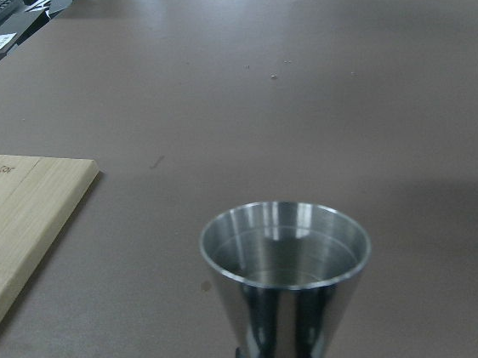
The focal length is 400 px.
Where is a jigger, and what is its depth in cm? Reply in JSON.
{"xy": [286, 260], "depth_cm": 13.8}
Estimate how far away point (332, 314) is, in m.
0.104
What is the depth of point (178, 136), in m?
0.461
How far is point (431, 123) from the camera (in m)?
0.430
